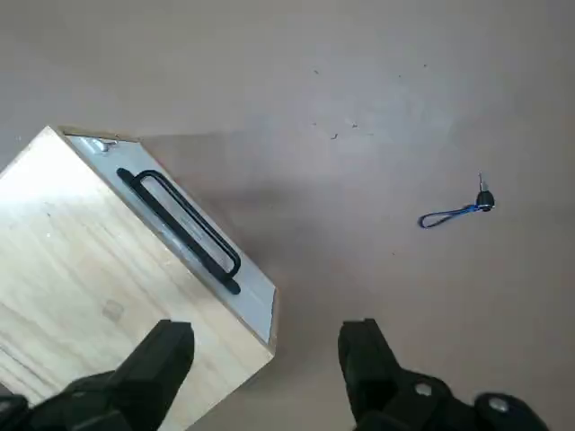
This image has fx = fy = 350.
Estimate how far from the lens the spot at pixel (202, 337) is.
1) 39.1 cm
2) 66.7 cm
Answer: 1) 39.1 cm
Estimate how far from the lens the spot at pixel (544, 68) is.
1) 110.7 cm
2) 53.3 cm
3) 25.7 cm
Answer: 2) 53.3 cm
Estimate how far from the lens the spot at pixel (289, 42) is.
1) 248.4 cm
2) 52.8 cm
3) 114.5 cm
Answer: 2) 52.8 cm
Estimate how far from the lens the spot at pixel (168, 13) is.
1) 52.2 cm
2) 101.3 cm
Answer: 1) 52.2 cm
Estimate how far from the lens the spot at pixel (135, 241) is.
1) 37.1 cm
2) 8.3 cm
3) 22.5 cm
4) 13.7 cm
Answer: 1) 37.1 cm
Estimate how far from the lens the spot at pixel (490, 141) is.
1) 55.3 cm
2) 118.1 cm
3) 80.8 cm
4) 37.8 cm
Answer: 1) 55.3 cm
